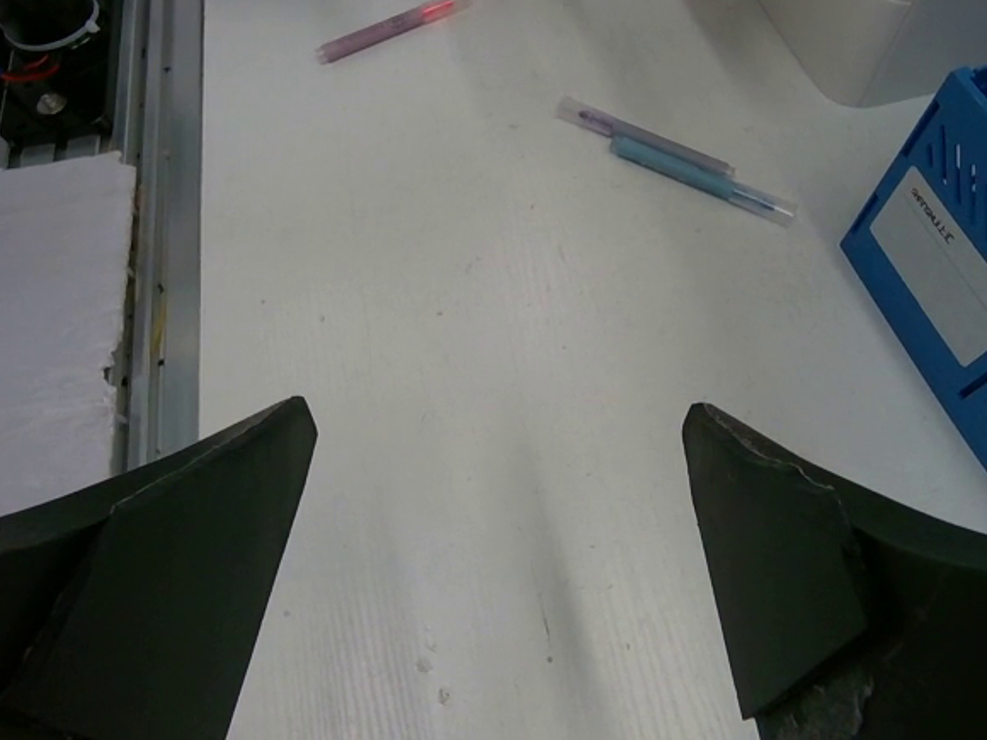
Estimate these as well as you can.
Projected onto the approach axis, the distance from the fingertips to the blue pen near (635, 152) comes to 0.270 metres.
Taken left-right from the claw, the blue pen near (635, 152) is located 0.073 metres right.
Aligning the TCP with the pink pen near (443, 7) requires a shift to the left.
In the pointing direction, the distance still to close between the jaws and the pink pen near (443, 7) is 0.416 metres.
